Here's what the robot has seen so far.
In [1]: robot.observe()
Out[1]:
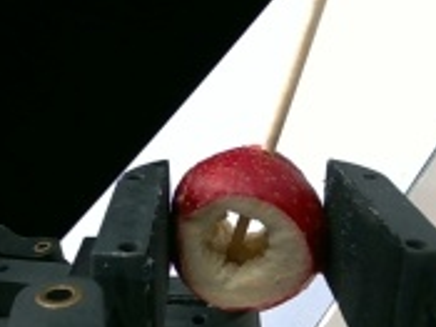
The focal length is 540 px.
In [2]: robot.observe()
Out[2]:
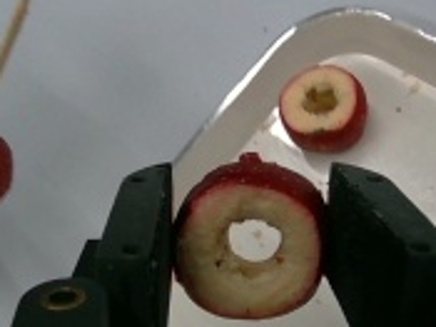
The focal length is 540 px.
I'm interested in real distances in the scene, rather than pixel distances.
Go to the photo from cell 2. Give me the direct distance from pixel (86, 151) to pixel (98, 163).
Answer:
1.1 cm
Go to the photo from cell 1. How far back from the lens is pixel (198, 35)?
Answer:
137.5 cm
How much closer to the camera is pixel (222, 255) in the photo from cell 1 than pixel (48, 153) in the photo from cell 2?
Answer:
17.4 cm
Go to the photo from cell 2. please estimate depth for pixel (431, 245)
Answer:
7.0 cm
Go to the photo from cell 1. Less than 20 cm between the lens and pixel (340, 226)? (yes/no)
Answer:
yes
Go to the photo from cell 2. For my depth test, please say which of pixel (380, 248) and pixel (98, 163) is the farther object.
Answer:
pixel (98, 163)
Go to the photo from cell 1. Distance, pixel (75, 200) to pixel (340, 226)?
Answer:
121.6 cm
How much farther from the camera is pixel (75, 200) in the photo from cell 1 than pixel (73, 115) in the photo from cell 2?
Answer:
99.1 cm
